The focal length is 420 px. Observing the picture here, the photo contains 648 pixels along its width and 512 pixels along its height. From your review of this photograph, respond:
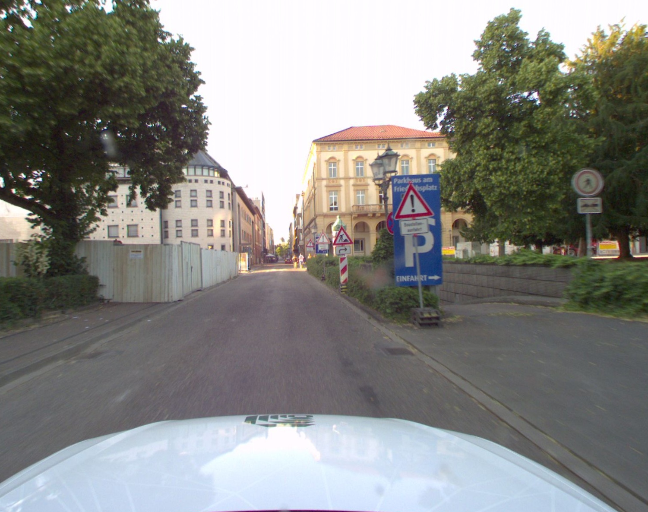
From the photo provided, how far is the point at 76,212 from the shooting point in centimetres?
1275

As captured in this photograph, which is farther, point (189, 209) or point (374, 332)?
point (189, 209)

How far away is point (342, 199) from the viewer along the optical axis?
60166mm

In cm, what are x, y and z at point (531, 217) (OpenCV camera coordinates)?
(961, -181, 2117)

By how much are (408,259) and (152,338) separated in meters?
5.96

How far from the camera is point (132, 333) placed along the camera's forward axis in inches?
353

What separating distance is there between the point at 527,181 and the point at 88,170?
62.1ft

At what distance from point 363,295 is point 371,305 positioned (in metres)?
1.11

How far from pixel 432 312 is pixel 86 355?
6.60m

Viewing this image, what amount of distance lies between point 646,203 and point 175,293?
24276 millimetres

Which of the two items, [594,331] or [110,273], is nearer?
[594,331]

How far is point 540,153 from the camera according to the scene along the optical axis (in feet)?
70.8

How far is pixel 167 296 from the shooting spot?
1389 centimetres

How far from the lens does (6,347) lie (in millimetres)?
6591

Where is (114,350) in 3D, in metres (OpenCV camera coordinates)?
(-3.76, 1.67, 7.05)

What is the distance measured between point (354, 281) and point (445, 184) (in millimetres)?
11187

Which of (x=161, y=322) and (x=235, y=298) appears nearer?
(x=161, y=322)

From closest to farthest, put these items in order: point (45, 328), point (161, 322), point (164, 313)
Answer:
point (45, 328) < point (161, 322) < point (164, 313)

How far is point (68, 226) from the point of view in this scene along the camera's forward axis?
1267 cm

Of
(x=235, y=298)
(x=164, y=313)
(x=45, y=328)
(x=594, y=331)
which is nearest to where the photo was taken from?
(x=594, y=331)

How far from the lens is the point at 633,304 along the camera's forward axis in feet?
29.4

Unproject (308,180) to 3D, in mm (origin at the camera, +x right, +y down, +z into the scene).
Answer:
(-3261, -13254, 74756)

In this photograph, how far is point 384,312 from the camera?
10095 mm
